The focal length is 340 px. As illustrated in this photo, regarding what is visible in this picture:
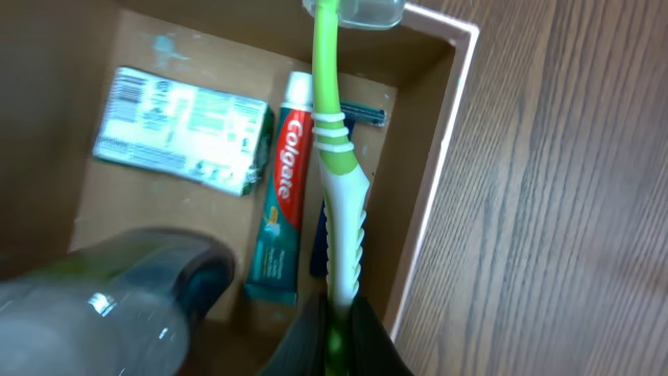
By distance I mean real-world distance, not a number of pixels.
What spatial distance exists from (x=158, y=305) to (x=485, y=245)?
21.0 cm

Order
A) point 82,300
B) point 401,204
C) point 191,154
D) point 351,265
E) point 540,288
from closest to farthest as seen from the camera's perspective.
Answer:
point 351,265 → point 82,300 → point 401,204 → point 191,154 → point 540,288

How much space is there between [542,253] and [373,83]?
0.572 ft

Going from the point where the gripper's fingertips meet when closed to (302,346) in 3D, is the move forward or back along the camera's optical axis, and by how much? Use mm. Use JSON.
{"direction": "back", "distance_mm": 32}

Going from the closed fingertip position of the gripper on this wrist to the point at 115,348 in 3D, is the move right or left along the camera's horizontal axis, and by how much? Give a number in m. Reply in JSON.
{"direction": "left", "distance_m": 0.073}

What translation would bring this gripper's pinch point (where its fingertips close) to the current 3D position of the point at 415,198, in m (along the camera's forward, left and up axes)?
(0.043, -0.034, 0.030)

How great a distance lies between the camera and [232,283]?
22.6cm

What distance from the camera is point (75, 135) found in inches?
7.26

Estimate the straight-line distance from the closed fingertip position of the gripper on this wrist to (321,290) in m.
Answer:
0.14

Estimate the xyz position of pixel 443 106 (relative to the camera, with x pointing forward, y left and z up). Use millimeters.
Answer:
(135, -43, 33)

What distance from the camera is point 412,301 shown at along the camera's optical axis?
0.791 feet

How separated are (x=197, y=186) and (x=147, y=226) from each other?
0.04 metres

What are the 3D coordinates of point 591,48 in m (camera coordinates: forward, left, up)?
(0.237, -0.181, 0.100)

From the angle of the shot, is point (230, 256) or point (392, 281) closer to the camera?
point (392, 281)

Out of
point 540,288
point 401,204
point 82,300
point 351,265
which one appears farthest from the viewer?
point 540,288

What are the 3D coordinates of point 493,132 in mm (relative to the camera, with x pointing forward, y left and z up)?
(236, -111, 40)

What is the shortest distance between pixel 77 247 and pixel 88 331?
0.443 feet

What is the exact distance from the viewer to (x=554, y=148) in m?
0.24

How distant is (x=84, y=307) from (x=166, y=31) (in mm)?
167

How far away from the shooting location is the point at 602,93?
0.789 ft

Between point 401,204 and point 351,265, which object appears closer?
point 351,265

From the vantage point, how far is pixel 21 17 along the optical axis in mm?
134

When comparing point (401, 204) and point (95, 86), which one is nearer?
point (401, 204)

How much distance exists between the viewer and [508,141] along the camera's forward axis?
0.24m

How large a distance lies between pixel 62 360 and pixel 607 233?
32.3 centimetres

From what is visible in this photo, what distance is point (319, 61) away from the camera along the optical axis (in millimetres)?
79

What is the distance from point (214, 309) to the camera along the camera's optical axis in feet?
0.75
